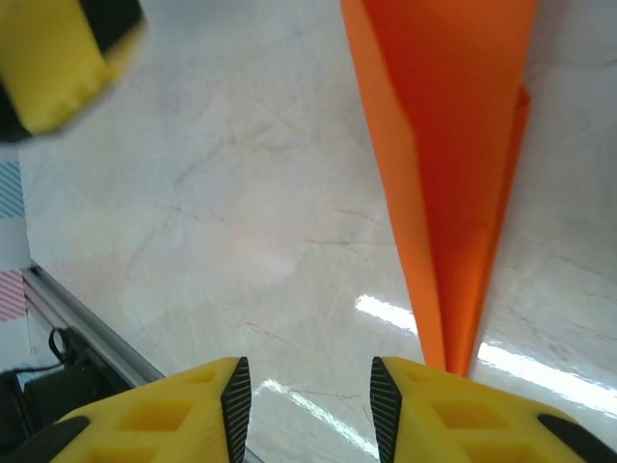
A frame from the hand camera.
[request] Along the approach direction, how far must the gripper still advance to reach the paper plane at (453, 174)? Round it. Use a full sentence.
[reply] To be level with the paper plane at (453, 174), the gripper must still advance 3 in.
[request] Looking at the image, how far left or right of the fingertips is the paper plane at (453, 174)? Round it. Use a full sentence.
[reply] In the left-right direction, the paper plane at (453, 174) is displaced from the claw by 2 in to the right.
